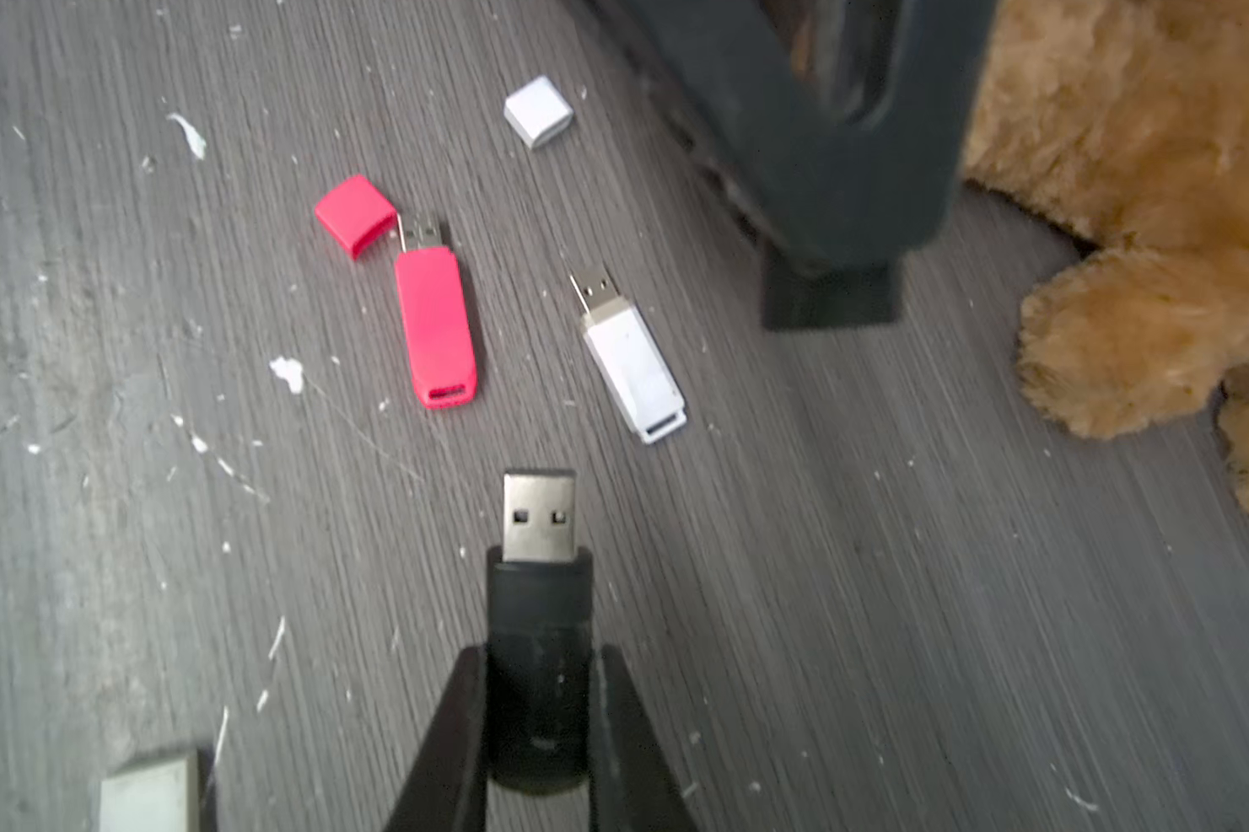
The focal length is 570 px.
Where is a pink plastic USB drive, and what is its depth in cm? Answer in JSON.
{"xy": [436, 322], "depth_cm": 16.3}
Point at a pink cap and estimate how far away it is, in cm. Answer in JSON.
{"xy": [353, 214], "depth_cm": 16.8}
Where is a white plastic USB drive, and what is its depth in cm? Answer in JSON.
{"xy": [627, 357], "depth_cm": 17.2}
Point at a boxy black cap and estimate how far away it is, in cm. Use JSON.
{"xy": [829, 297], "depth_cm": 6.7}
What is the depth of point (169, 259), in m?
0.16
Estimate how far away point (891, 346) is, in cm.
20.1
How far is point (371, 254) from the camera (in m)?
0.17
